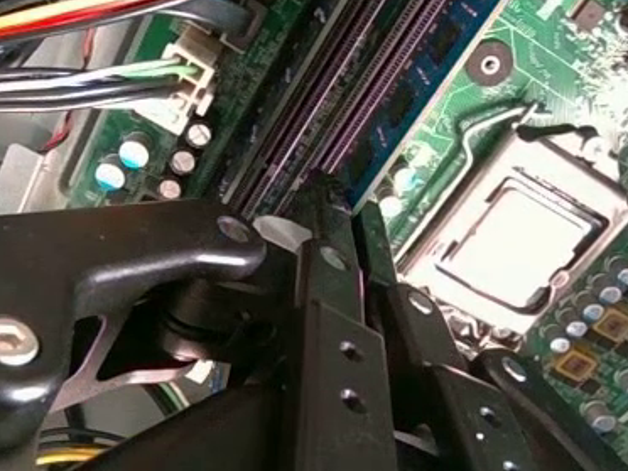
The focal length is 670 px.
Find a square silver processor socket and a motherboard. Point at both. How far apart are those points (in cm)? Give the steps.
Square silver processor socket: pixel (535, 216), depth ≈ 18.8 cm
Motherboard: pixel (578, 120), depth ≈ 17.8 cm
Offset in the image plane ≈ 2.6 cm
Depth offset = 18.8 - 17.8 = 1.0 cm
Straight-line distance = sqrt(offset in the image plane^2 + depth offset^2) = sqrt(2.6^2 + 1.0^2) = 2.8 cm
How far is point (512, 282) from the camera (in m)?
0.199
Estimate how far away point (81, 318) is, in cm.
9.8
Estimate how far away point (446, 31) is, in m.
0.156
